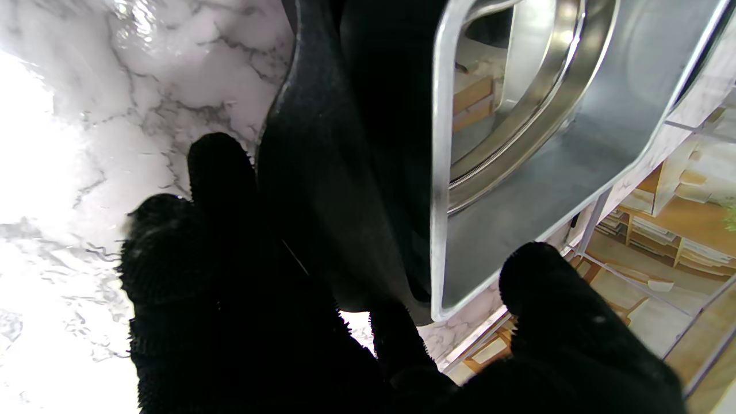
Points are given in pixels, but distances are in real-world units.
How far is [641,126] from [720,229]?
3.309ft

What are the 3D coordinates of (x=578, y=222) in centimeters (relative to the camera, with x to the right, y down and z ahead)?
(35.2, 2.1, 50.6)

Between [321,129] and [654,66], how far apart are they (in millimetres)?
253

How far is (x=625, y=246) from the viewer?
92.8cm

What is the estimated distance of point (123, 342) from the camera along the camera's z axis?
0.495 feet

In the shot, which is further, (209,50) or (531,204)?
(531,204)

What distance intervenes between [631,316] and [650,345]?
0.088 m

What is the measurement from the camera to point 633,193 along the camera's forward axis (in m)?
1.010

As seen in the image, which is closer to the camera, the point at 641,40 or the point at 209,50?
the point at 209,50

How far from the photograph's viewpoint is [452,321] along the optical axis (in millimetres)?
408

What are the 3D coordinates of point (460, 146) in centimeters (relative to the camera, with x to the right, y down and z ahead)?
(7.0, -4.4, 21.9)

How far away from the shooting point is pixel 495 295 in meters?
0.457

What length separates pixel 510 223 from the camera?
212 millimetres

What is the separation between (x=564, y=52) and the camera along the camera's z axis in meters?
0.227

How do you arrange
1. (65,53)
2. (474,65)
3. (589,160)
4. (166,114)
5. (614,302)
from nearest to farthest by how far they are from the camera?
1. (65,53)
2. (166,114)
3. (474,65)
4. (589,160)
5. (614,302)

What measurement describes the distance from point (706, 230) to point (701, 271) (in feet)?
0.468

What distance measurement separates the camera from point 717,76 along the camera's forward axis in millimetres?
569

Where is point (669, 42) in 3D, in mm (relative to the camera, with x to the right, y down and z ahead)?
(197, -107, 197)

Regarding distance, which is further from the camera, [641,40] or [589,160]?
[589,160]

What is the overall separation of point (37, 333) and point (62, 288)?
24 mm

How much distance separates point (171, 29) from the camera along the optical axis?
0.331 ft

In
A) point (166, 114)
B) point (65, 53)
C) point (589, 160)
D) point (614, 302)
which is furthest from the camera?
point (614, 302)

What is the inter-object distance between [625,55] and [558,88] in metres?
0.044
